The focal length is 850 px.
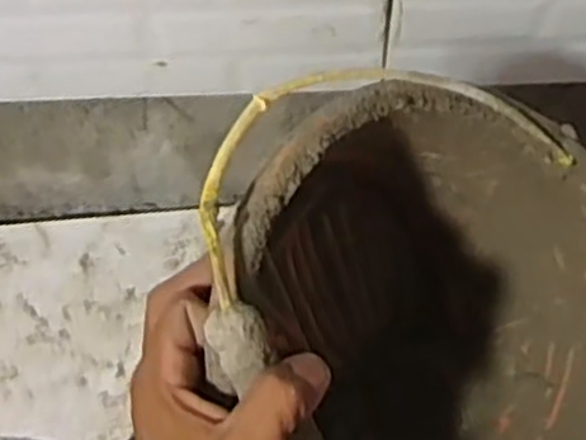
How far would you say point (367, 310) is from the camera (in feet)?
2.145

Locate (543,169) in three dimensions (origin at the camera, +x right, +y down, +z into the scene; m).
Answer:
(0.152, -0.031, 0.502)

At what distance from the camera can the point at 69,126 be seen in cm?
77.0

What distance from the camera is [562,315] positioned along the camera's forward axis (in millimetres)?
555

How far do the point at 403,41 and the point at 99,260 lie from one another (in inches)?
16.78

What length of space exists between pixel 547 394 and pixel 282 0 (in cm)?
31.7

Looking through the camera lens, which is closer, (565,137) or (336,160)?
(565,137)

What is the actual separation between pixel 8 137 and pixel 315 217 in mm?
314

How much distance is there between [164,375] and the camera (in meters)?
0.400

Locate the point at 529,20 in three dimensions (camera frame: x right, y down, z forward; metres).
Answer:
(0.173, -0.146, 0.600)

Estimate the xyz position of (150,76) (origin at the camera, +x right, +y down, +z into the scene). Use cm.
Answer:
(-11.0, -11.2, 66.3)

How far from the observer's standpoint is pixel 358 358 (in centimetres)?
65.1

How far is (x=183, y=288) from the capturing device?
0.438m

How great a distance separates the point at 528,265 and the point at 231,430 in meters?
0.280

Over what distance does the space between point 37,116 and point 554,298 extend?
464 millimetres

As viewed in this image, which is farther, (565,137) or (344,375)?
(344,375)

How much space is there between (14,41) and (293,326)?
284 millimetres

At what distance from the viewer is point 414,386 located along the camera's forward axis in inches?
25.70

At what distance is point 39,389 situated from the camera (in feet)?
2.846

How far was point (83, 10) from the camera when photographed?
1.893 feet
